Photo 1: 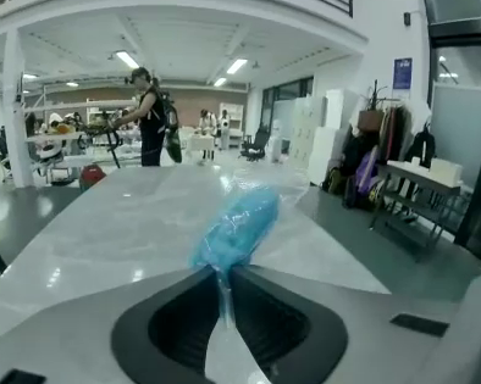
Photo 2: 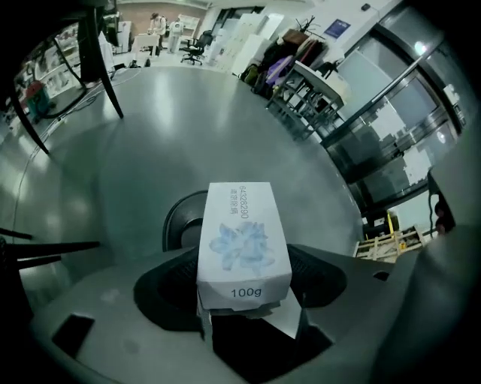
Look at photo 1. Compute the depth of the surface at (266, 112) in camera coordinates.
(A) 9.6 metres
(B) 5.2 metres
B
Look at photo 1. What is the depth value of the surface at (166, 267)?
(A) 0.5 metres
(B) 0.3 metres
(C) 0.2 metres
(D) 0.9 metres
B
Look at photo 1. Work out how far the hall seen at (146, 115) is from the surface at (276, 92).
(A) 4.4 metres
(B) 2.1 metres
A
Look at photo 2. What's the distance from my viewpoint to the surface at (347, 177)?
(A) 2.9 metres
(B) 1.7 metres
B
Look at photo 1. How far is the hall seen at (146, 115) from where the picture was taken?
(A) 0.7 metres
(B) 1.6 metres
B
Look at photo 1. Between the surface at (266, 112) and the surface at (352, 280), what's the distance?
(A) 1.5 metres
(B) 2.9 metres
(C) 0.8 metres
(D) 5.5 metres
D
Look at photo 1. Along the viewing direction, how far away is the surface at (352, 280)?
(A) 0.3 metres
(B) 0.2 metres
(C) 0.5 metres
A
